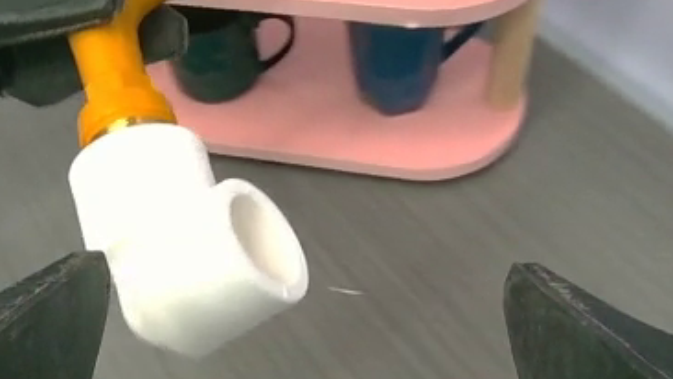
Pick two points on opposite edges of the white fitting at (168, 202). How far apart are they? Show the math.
True size ~ 6.2 cm
Edges: (127, 127), (242, 334)
Apparent size = sqrt((242 - 127)**2 + (334 - 127)**2) = 237 px
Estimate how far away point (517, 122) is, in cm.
61.3
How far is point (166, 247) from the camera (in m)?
0.17
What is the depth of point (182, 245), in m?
0.17
